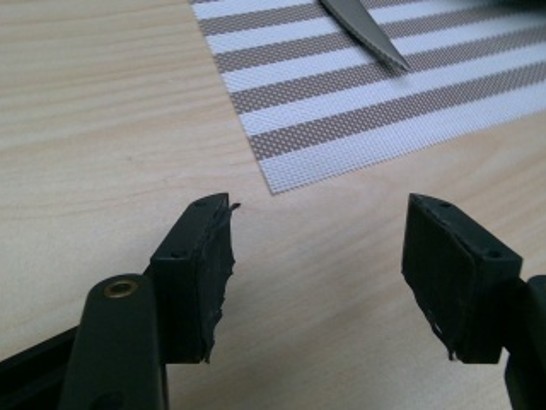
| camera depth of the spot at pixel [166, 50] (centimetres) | 16 |
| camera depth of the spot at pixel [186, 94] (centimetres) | 15 |
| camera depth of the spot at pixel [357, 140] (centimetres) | 15 |
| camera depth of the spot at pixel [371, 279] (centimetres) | 12 |
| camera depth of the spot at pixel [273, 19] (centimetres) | 17 |
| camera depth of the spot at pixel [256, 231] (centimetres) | 12 |
